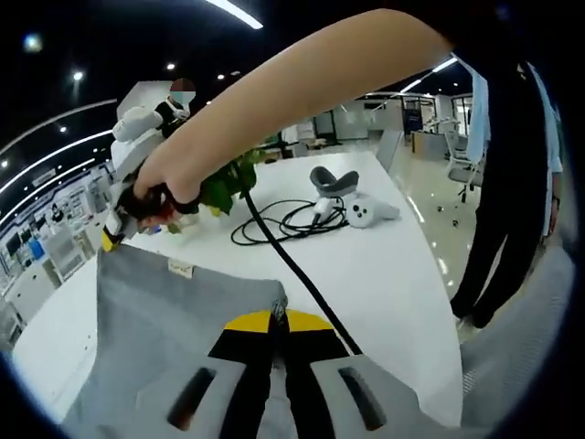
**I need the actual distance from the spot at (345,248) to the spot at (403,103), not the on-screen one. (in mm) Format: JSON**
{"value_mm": 7092}

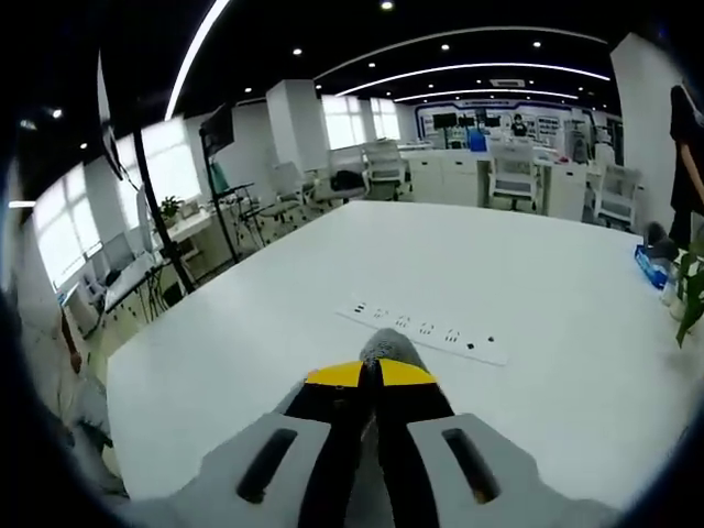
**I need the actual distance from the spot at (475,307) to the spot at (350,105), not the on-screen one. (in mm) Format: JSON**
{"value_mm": 6630}

